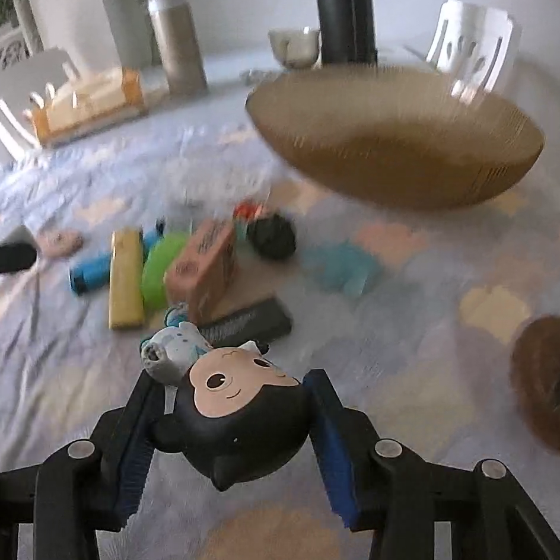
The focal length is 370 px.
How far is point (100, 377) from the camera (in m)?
0.202
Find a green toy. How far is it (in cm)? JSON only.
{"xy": [171, 245], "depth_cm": 22.4}
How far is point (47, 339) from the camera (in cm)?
22.9
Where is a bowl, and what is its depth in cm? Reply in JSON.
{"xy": [296, 50], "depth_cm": 57.3}
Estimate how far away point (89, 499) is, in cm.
6.2
